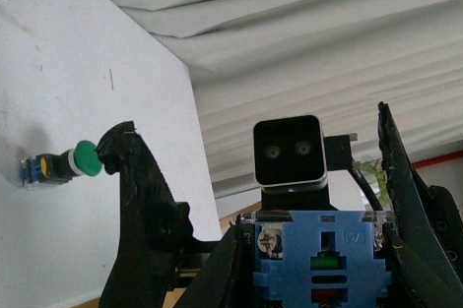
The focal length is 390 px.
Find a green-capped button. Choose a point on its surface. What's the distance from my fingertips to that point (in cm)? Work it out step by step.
Where the fingertips would meet: pixel (306, 228), depth ≈ 10.2 cm
Green-capped button: pixel (86, 158), depth ≈ 39.3 cm
Forward = object depth - fingertip depth = 39.3 - 10.2 = 29.1 cm
Right of the fingertips ≈ -19.5 cm
Down from the fingertips ≈ -0.8 cm
Total distance = √(forward² + right² + down²) = √(29.1² + (-19.5)² + (-0.8)²) = 35.0 cm
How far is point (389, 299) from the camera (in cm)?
8.4
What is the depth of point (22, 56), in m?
0.443
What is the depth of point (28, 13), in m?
0.471
